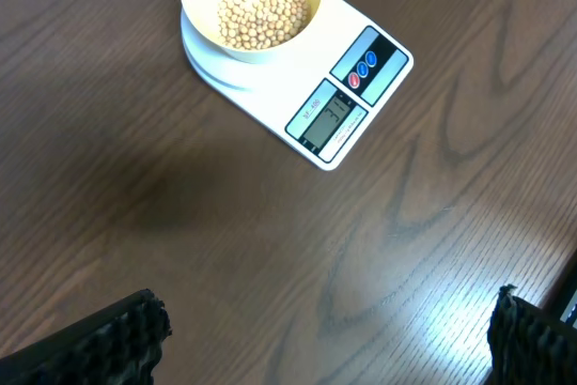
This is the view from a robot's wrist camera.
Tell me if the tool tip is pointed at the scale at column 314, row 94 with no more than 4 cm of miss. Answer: Yes.
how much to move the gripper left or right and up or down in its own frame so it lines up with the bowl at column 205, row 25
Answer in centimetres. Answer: 11.0 cm to the left / 7.1 cm up.
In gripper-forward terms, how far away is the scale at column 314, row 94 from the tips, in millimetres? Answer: 279 mm.
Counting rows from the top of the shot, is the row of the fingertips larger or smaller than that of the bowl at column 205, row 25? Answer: Larger.
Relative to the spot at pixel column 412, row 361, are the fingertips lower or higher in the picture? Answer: Higher.
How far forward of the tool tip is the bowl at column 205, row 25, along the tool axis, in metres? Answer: 0.265 m.
